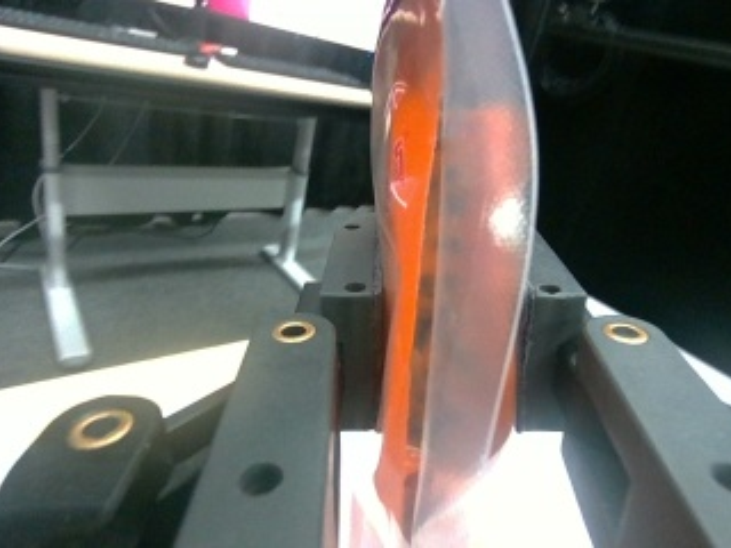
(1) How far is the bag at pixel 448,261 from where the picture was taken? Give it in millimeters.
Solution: 71 millimeters.
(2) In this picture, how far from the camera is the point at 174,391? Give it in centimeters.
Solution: 35.5 centimeters from the camera.
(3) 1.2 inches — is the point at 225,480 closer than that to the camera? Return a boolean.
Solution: false
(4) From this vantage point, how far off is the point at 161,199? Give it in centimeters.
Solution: It's 162.0 centimeters away.
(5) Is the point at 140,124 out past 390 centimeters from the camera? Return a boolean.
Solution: false
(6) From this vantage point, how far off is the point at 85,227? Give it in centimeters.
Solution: I'd estimate 199.0 centimeters.
